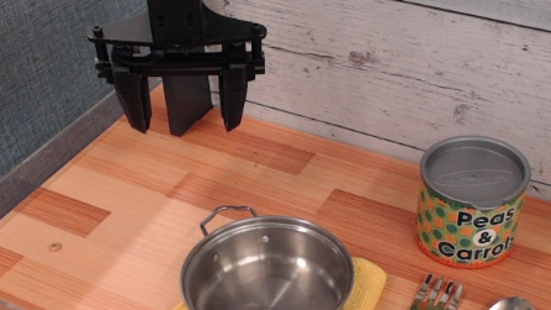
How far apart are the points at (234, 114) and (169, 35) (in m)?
0.066
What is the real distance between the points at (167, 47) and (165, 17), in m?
0.018
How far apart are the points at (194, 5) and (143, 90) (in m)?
0.078
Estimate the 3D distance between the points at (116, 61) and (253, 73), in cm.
8.2
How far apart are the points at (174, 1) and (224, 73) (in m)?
0.052
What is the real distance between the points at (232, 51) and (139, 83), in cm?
6.0
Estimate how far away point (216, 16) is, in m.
0.454
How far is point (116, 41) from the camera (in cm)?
43.3
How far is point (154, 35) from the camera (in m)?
0.429
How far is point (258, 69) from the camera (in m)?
0.462
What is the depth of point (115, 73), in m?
0.442
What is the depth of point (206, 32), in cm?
44.2
